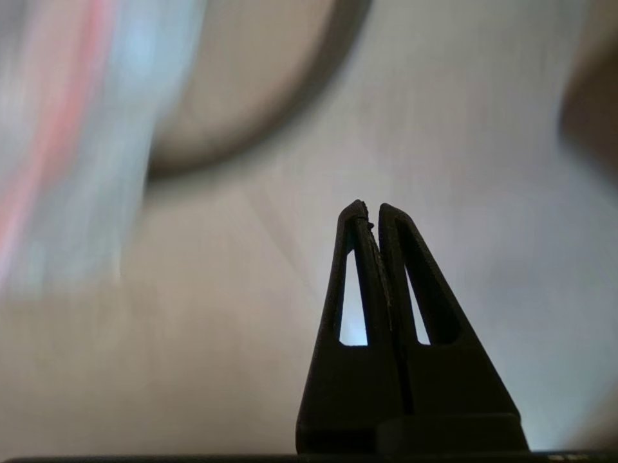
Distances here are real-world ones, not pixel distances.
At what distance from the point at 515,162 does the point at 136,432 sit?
44.4 cm

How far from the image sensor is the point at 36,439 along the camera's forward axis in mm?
410

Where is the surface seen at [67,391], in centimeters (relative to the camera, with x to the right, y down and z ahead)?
(-20.8, 13.8, 37.3)

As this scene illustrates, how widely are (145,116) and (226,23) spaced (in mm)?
66

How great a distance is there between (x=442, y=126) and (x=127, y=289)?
0.247 m

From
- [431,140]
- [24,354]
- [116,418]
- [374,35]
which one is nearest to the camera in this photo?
[374,35]

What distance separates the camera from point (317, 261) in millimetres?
326

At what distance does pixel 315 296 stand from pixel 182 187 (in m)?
0.150

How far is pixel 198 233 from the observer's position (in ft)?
0.939

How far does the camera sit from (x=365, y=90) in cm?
24.0

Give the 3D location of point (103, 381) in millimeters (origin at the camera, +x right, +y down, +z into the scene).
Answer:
(-178, 130, 372)

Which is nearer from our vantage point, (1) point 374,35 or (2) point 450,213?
(1) point 374,35

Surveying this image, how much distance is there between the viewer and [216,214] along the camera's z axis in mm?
279

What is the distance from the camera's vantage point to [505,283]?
1.291 feet

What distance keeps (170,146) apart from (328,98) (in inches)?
3.71

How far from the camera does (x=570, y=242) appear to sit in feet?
1.224

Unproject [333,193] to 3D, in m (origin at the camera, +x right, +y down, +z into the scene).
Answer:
(0.017, -0.026, 0.285)

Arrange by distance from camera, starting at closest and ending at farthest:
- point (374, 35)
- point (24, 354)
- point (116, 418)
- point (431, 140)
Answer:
point (374, 35)
point (431, 140)
point (24, 354)
point (116, 418)

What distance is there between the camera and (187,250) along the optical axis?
0.294 metres

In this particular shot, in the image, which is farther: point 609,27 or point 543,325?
point 543,325

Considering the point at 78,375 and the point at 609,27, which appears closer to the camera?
the point at 609,27

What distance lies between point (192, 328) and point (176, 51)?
0.223 m

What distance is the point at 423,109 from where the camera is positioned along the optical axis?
25.4 cm
